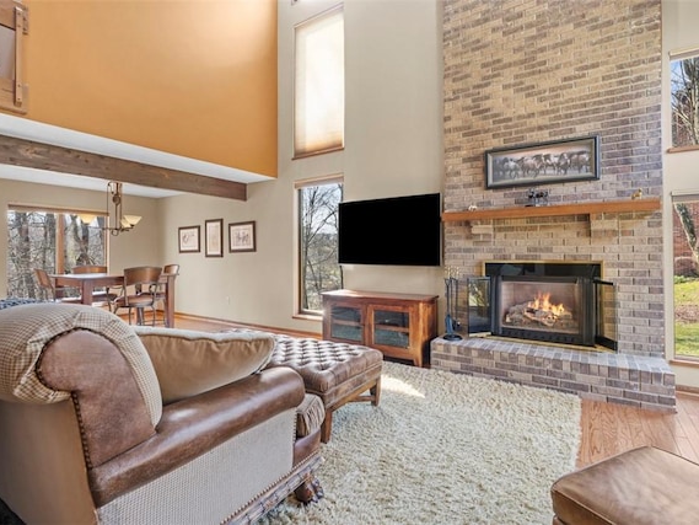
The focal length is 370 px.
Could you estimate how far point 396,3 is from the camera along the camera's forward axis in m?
4.44

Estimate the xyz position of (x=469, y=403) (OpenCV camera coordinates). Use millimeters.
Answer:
(914, 1067, 2765)

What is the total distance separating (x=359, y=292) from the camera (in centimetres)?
452

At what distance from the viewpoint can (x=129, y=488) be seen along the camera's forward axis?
992 millimetres

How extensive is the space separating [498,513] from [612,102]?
335 cm

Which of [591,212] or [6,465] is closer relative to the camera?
[6,465]

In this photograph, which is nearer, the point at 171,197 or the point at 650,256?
the point at 650,256

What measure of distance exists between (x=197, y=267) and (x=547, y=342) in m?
5.78

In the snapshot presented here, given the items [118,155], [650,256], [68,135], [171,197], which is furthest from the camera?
[171,197]

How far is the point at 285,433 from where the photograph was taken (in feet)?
4.92

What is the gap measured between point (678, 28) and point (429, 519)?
4.06 meters

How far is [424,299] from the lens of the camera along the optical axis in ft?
12.6

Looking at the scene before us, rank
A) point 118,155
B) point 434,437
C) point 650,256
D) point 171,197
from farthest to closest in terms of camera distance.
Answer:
point 171,197 > point 118,155 > point 650,256 > point 434,437

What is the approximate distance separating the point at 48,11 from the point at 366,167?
3.28 metres

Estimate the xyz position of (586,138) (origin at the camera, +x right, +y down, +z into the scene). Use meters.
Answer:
(2.12, -1.11, 3.21)

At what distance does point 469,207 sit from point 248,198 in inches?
143

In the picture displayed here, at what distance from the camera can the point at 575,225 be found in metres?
3.29

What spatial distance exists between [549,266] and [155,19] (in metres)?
4.83

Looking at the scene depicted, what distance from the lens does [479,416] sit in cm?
255

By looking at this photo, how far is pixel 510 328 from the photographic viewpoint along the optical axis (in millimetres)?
3634

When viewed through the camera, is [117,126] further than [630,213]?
Yes

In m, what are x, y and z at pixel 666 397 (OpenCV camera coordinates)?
(2.31, 0.98, 2.59)

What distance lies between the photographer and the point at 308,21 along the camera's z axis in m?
5.29
